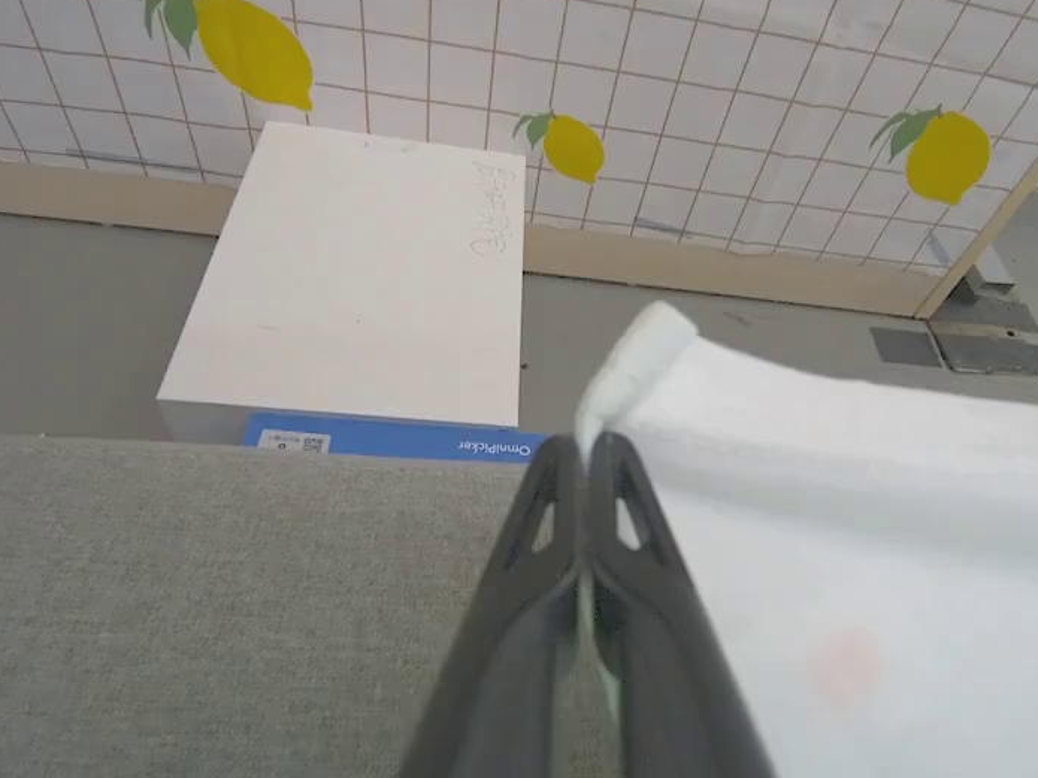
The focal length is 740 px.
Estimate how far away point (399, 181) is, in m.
0.61
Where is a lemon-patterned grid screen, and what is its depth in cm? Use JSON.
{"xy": [508, 14], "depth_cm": 55.4}
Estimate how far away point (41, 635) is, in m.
0.16
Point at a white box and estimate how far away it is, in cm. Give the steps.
Position in the image: (357, 282)
Edges: (203, 279), (520, 307)
Span in the image = √((520 − 203)² + (307 − 279)²) = 318 px
Physical span ≈ 22.5 cm
Distance = focal length × physical span ÷ span in the image = 740 × 22.5 ÷ 318 = 52.4 cm
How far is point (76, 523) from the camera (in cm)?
18.4
